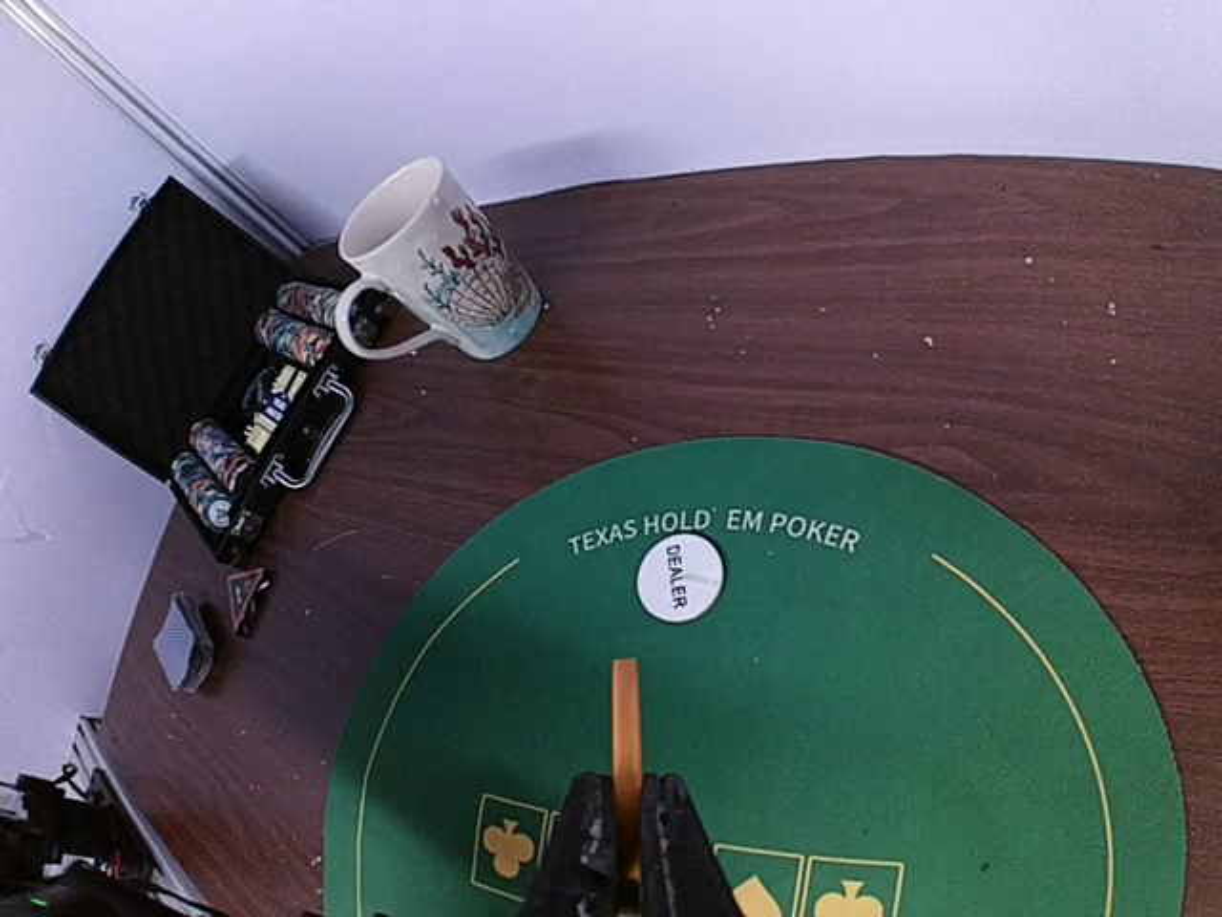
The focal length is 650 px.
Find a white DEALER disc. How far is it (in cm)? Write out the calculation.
Position in the image: (680, 577)
Opposite edges: (680, 533), (680, 621)
Apparent span = 621 - 533 = 88 px
Physical span ≈ 4.7 cm
Depth = focal length × physical span / apparent span = 650 × 4.7 / 88 = 34.7 cm
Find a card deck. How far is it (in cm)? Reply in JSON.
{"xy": [184, 640], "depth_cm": 48.8}
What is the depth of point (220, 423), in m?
0.64
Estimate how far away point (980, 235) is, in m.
0.34
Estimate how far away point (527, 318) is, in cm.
47.3
